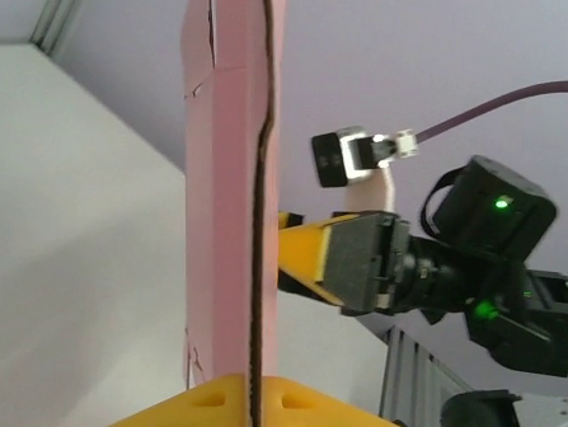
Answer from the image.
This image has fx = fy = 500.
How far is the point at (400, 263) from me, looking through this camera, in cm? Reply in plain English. The point at (400, 263) sits about 34.0 cm away.
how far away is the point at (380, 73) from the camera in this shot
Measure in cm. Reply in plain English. 68.1 cm from the camera.
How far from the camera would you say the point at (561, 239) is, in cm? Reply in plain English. It's roughly 67.8 cm from the lens.
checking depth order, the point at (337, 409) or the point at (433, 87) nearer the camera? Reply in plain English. The point at (337, 409) is nearer.
